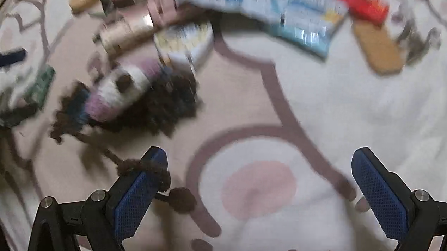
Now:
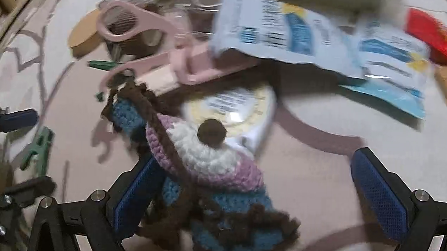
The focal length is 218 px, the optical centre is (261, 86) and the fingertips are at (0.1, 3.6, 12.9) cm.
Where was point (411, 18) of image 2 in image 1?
out of view
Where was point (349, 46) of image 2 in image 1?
[276, 1]
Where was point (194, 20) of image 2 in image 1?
out of view
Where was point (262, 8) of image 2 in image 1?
out of view
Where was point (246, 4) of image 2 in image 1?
out of view
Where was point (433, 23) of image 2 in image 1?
out of view
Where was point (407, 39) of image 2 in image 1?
[329, 0]
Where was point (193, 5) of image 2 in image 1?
out of view
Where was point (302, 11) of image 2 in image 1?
out of view
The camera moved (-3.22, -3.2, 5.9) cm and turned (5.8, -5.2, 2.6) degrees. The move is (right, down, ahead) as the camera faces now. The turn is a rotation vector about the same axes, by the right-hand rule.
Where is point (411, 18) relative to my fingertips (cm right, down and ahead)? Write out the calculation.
Same point in image 1: out of view, so can't triangulate
Estimated depth ≈ 15.6 cm
Right of the camera ≈ 13.7 cm
Down from the camera ≈ -6.2 cm
From the fingertips = (right, down, depth) − fingertips = (13.7, -6.2, 15.6) − (0.1, 3.6, 12.9) = (13.6, -9.8, 2.7) cm
Between the fingers? no
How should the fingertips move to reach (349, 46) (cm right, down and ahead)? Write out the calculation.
Same point in image 1: (276, 1)
Lens distortion: too large to triangulate
Estimated depth ≈ 13.8 cm
Right of the camera ≈ 6.0 cm
Down from the camera ≈ -2.7 cm
From the fingertips = (right, down, depth) − fingertips = (6.0, -2.7, 13.8) − (0.1, 3.6, 12.9) = (5.9, -6.3, 0.9) cm
Between the fingers? no
